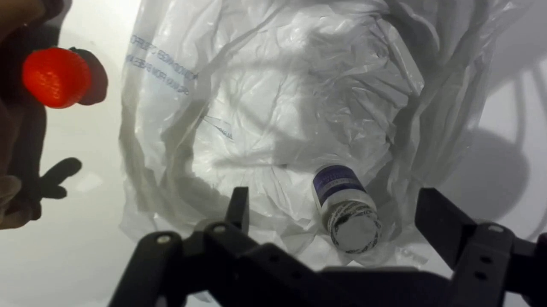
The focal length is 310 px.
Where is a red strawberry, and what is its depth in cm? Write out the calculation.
Position in the image: (57, 77)
Opposite edges: (55, 47), (59, 108)
Size in pixels = √((59 − 55)² + (108 − 47)²) = 61 px
True size ≈ 4.5 cm
Depth = focal length × true size / size in pixels = 310 × 4.5 / 61 = 22.9 cm
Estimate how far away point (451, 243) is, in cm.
13.0
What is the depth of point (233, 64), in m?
0.26
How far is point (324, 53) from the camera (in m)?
0.26
